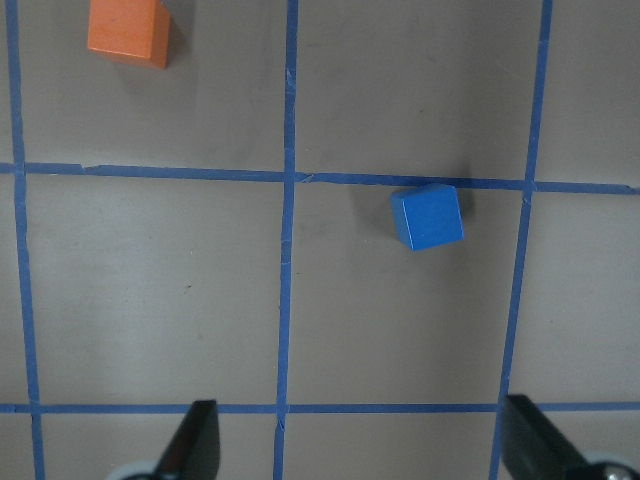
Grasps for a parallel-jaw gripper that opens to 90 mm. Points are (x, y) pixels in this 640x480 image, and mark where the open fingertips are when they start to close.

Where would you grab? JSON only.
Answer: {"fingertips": [[406, 175], [422, 256]]}

